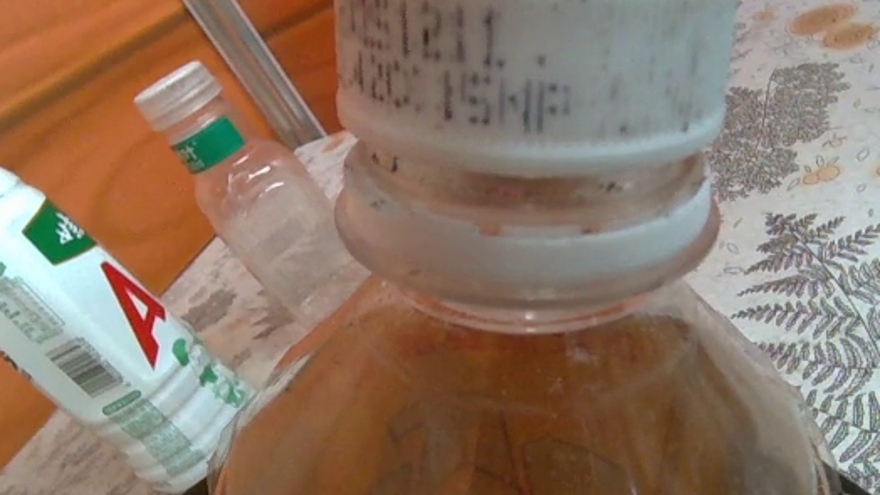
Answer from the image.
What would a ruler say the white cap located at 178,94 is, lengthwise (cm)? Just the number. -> 3.9
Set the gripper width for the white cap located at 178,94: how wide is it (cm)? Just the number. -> 2.2
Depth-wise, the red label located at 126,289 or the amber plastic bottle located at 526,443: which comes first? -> amber plastic bottle
